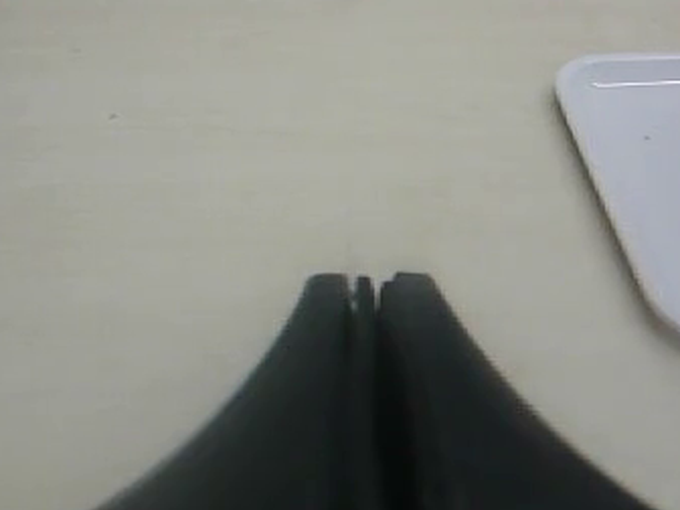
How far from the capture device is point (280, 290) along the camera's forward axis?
386 millimetres

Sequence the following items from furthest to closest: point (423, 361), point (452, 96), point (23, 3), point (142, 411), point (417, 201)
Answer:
point (23, 3), point (452, 96), point (417, 201), point (142, 411), point (423, 361)

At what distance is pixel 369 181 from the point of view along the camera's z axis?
0.436m

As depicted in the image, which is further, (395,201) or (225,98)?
(225,98)

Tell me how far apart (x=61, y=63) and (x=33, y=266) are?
157 millimetres

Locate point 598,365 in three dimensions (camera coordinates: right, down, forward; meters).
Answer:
(0.089, 0.038, 0.350)

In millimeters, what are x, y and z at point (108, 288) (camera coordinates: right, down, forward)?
(-89, 12, 393)

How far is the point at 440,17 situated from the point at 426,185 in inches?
6.17

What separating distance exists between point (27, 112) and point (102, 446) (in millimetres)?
212

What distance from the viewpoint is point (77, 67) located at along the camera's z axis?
515mm

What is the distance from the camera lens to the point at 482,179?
1.425 feet

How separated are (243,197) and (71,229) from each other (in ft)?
0.234

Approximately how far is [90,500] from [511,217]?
194 millimetres

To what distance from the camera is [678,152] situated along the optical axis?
43.7cm

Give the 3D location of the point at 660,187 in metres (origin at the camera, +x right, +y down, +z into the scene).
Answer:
(0.137, -0.029, 0.419)

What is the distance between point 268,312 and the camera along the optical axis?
1.239 ft

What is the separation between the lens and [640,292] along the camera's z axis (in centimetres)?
37.5

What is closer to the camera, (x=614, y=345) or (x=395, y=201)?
(x=614, y=345)

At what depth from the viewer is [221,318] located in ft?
1.236

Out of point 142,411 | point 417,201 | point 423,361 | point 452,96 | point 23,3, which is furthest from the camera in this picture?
point 23,3

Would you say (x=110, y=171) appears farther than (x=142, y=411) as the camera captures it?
Yes

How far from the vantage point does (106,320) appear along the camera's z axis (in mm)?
380

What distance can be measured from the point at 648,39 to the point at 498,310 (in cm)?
23.2
